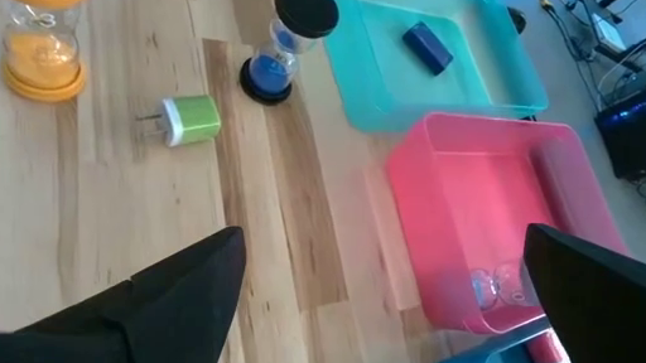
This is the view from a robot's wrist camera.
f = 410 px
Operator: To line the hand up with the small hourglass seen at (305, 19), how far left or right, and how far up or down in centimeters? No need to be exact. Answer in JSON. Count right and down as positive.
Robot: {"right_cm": -4, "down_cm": -5}
